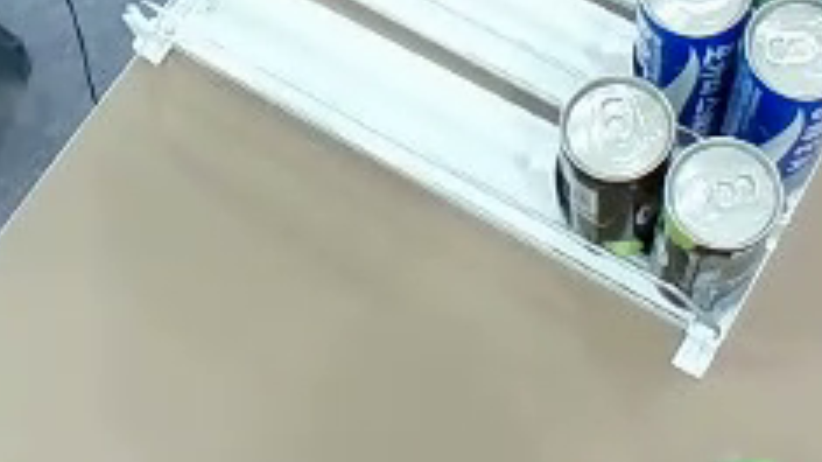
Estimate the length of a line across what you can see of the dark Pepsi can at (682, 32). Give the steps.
Actual size ≈ 4.8 cm
Edge pixels: (637, 23), (739, 45)
Size in pixels = √((739 - 637)² + (45 - 23)²) = 104 px
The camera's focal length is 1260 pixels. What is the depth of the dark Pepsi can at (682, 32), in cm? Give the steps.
Depth = focal length · actual size / size in pixels = 1260 · 4.8 / 104 = 58.2 cm
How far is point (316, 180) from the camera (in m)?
0.700
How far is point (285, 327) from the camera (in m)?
0.670
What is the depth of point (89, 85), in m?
1.793
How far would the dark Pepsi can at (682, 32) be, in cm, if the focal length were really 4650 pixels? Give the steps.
Depth = focal length · actual size / size in pixels = 4650 · 4.8 / 104 = 214.6 cm
